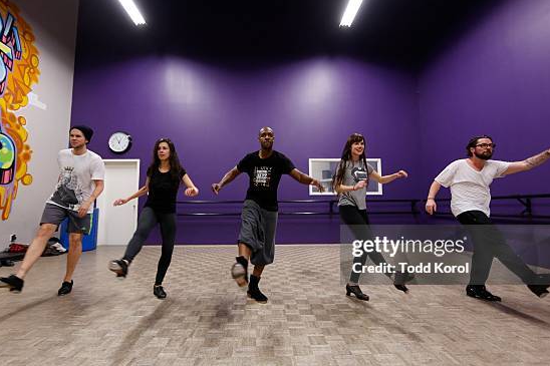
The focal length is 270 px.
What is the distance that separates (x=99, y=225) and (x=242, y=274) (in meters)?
5.65

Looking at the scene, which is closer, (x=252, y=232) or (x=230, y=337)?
(x=230, y=337)

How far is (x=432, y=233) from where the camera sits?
18.7ft

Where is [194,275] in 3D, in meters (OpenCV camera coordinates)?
(-0.99, 1.14, 3.37)

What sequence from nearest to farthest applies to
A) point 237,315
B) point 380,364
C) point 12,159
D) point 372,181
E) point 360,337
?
1. point 380,364
2. point 360,337
3. point 237,315
4. point 12,159
5. point 372,181

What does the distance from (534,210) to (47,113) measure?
830cm

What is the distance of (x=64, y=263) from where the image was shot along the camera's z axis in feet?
13.7

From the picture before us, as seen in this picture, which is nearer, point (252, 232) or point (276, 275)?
point (252, 232)

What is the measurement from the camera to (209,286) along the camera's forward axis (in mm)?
2873

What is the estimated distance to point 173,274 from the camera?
342 centimetres

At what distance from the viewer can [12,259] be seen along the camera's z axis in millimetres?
4206

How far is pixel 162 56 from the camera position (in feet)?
20.7

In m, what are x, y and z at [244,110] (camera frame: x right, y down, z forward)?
(-0.68, -1.63, 6.19)

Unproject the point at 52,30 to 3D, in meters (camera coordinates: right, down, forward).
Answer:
(-4.46, -3.07, 5.68)

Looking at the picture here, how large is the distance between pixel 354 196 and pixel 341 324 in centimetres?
108

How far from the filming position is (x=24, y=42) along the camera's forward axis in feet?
16.5

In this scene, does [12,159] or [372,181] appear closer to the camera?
[12,159]

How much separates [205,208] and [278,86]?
3.20m

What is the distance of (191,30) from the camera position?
634 centimetres

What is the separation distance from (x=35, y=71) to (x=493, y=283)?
7.90 meters

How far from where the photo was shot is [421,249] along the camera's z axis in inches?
208

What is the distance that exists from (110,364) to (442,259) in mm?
4894

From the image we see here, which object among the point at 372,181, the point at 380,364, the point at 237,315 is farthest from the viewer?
the point at 372,181
